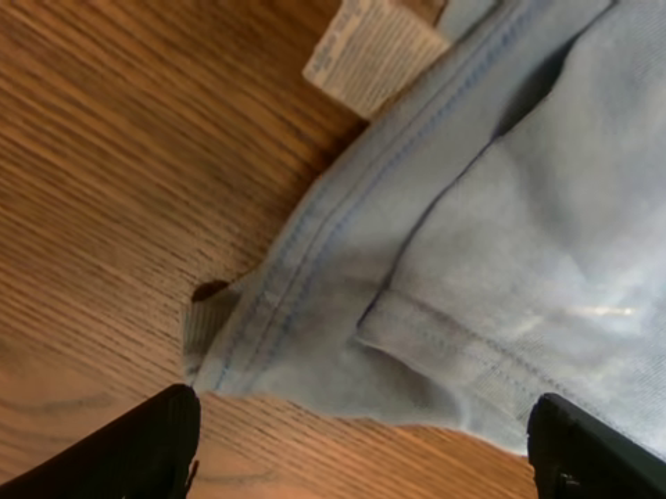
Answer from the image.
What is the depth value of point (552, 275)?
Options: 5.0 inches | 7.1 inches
5.0 inches
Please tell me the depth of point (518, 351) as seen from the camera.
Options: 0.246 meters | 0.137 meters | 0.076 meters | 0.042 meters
0.137 meters
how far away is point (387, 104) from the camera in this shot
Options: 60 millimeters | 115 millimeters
115 millimeters
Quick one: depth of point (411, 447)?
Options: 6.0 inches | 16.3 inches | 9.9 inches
6.0 inches
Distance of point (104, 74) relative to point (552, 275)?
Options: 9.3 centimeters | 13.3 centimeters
13.3 centimeters
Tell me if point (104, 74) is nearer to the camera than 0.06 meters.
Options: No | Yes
No
